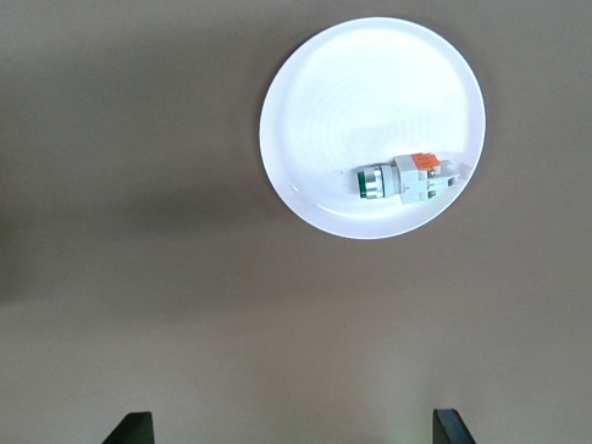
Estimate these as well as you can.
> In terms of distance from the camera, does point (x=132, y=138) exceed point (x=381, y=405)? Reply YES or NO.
NO
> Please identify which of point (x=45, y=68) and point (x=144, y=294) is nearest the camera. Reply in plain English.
Comparing point (x=45, y=68) and point (x=144, y=294), the smaller distance from the camera belongs to point (x=45, y=68).
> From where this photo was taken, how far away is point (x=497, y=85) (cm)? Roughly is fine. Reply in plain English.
The z-distance from the camera to point (x=497, y=85) is 38 cm.
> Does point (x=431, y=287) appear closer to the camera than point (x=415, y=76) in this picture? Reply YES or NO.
NO
